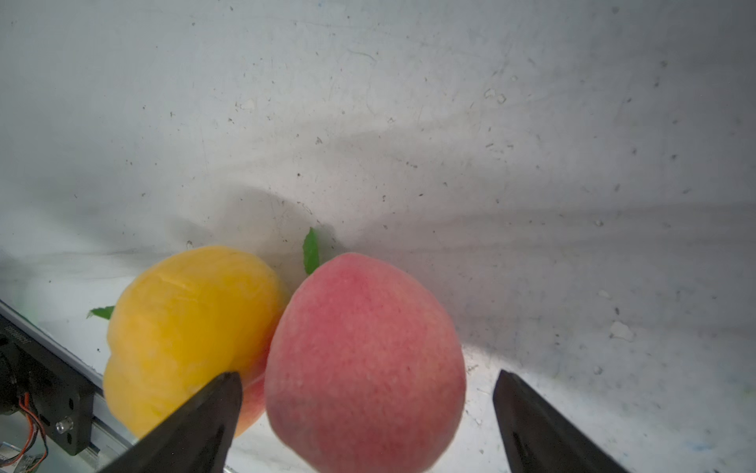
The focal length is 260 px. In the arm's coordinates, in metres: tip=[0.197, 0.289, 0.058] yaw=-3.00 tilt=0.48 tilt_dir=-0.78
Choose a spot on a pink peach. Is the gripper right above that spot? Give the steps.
Pink peach: pixel (364, 352)
Where the gripper would land: (371, 387)
Offset right in the picture ≈ 0.003 m
Offset up in the picture ≈ 0.021 m
Picture right, in the arm's axes = (cos(yaw), sin(yaw)) = (cos(-3.00), sin(-3.00)) = (-0.990, -0.141)
Picture up, in the arm's axes = (-sin(yaw), cos(yaw)) = (0.141, -0.990)
Move = offset right * picture right + offset up * picture up = 0.003 * (-0.990, -0.141) + 0.021 * (0.141, -0.990) = (0.000, -0.021) m
Goal = tip + move = (0.197, 0.289) + (0.000, -0.021) = (0.197, 0.268) m
Length of the move = sqrt(0.000^2 + (-0.021)^2) = 0.021 m
Lined up (within 0.02 m)? 0.021 >= 0.02, so no
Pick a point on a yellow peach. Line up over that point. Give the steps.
Yellow peach: pixel (184, 327)
Where the gripper would land: (371, 387)
Offset right in the picture ≈ -0.064 m
Offset up in the picture ≈ 0.020 m
Picture right, in the arm's axes = (cos(yaw), sin(yaw)) = (cos(-3.00), sin(-3.00)) = (-0.990, -0.141)
Picture up, in the arm's axes = (-sin(yaw), cos(yaw)) = (0.141, -0.990)
Move = offset right * picture right + offset up * picture up = -0.064 * (-0.990, -0.141) + 0.020 * (0.141, -0.990) = (0.066, -0.011) m
Goal = tip + move = (0.197, 0.289) + (0.066, -0.011) = (0.263, 0.278) m
Length of the move = sqrt(0.066^2 + (-0.011)^2) = 0.067 m
Lined up already (within 0.02 m)? 0.067 >= 0.02, so no
